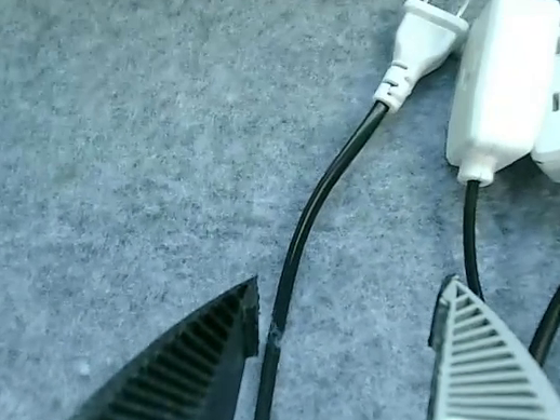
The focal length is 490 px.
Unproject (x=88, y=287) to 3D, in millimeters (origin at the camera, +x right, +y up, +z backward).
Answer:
(-62, -25, -160)

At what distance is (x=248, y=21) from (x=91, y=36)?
58 mm

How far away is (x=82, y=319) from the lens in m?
0.158

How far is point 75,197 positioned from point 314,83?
91 mm

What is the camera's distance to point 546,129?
0.452ft

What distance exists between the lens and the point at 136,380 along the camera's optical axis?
9.3 cm

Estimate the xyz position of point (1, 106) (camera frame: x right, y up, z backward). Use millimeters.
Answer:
(-101, 37, -180)

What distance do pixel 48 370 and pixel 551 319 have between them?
0.151m

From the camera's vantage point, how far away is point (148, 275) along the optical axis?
0.159 metres

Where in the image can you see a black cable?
[292, 259]

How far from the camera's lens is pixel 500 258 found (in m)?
0.149

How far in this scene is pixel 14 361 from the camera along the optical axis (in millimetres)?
157

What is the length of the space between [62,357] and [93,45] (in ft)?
0.362

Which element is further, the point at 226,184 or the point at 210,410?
the point at 226,184

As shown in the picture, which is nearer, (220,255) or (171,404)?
(171,404)

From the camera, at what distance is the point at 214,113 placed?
17.1cm

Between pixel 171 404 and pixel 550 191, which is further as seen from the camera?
pixel 550 191

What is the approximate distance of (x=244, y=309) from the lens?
0.120 m
